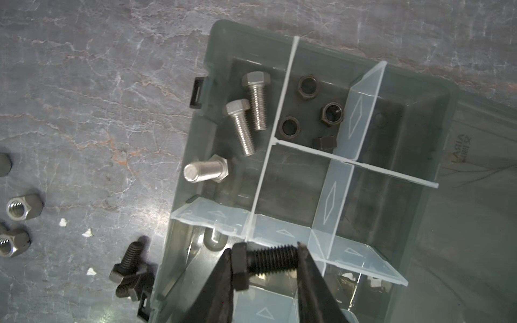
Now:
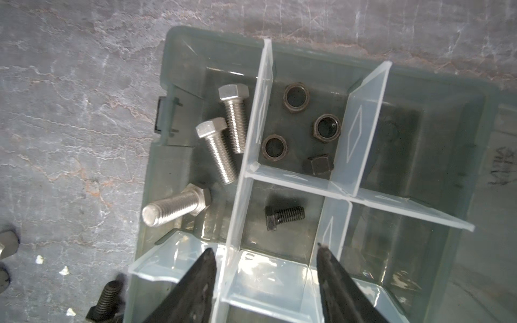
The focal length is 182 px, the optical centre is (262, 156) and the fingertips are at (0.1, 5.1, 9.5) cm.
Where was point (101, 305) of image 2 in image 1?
[126, 261]
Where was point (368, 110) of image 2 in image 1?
[367, 98]
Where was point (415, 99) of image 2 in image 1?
[401, 94]
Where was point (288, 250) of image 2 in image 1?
[294, 216]
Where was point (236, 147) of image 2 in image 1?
[257, 125]
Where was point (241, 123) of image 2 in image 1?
[262, 105]
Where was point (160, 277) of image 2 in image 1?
[198, 223]
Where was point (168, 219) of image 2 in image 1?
[203, 179]
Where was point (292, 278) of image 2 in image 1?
[299, 234]
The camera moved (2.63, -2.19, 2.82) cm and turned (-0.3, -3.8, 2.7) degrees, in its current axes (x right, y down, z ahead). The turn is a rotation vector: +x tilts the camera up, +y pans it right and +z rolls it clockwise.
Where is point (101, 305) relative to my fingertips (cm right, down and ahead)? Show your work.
In image 1: (126, 261)
Lens distortion: small
Without the rotation = (126, 261) rotated by (0.3, 3.8, -2.7) degrees = (149, 261)
Shift in x = 149 − 101 = 48 px
Pixels from centre = 149 − 262 = -113 px
Depth = (focal length × move right − pixels from centre × move ahead) / shift = (182 × 2.63 − (-113) × 2.82) / 48 = (478.66 − (-318.66)) / 48 = 797.32 / 48 = 16.6 cm
Right of the camera ≈ -14.7 cm
Down from the camera ≈ 12.6 cm
From the fingertips = (right, down, depth) − fingertips = (-14.7, 12.6, 16.6) − (0.1, 5.1, 9.5) = (-14.8, 7.5, 7.1) cm
Would the fingertips close on that exact spot? no
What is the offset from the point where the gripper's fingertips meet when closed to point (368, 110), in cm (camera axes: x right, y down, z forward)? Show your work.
In image 1: (367, 98)
Lens distortion: small, but non-square pixels can throw off triangulation
Depth ≈ 10.5 cm
Right of the camera ≈ 6.1 cm
Down from the camera ≈ -2.5 cm
From the fingertips = (right, down, depth) − fingertips = (6.1, -2.5, 10.5) − (0.1, 5.1, 9.5) = (6.0, -7.6, 1.0) cm
Would the fingertips close on that exact spot? no
